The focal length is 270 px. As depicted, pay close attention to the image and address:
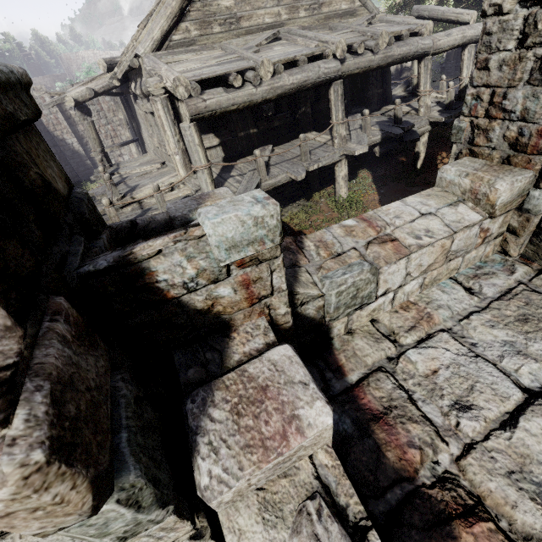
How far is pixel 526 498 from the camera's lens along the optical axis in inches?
78.0

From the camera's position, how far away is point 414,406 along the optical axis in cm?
257

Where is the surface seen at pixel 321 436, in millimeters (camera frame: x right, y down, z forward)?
(280, 919, 1504)

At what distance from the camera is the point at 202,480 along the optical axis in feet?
4.37

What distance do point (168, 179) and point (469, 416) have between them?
29.2 feet

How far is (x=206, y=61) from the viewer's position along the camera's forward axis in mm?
6984

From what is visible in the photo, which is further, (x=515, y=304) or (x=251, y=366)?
(x=515, y=304)

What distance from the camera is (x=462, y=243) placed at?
339cm

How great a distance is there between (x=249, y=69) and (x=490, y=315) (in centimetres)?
736

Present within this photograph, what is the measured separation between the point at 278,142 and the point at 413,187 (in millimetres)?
5280

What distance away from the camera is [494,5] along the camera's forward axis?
9.61 ft

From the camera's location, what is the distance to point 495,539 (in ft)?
6.08

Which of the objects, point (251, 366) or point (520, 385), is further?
point (520, 385)

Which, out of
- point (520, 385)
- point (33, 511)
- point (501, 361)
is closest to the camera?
point (33, 511)

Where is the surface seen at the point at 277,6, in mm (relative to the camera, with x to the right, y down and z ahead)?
(194, -8102, 8297)

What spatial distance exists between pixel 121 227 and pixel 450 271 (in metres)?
3.94

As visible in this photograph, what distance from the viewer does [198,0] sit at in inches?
290

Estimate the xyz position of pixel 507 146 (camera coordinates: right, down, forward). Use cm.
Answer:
(289, -153, 331)

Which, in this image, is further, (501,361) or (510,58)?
(510,58)

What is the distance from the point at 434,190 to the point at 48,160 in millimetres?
4128

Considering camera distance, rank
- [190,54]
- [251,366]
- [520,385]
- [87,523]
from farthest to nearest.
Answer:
[190,54]
[520,385]
[251,366]
[87,523]

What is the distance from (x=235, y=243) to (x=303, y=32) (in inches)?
371

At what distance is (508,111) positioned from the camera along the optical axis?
3172 millimetres
